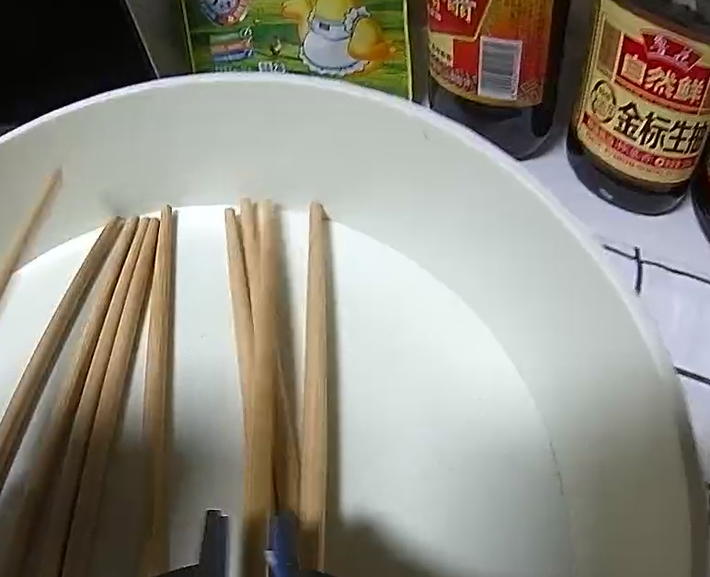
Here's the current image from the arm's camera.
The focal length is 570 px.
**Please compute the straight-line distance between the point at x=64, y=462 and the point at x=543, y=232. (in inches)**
Approximately 6.2 inches

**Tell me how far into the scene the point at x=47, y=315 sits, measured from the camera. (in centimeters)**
Approximately 19.9 centimeters

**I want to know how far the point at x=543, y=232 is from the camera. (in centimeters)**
Approximately 14.2 centimeters

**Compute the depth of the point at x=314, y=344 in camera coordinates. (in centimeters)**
Approximately 17.7 centimeters

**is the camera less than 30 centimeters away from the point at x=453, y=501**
Yes

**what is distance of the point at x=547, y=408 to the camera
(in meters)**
Approximately 0.159 meters

